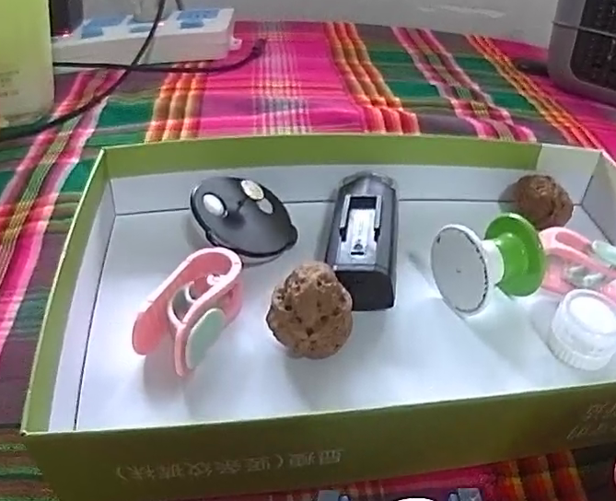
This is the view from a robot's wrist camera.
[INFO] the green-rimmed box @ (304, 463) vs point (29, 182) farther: Point (29, 182).
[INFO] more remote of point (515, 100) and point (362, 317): Point (515, 100).
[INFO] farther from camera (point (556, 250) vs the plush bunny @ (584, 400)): Plush bunny not found.
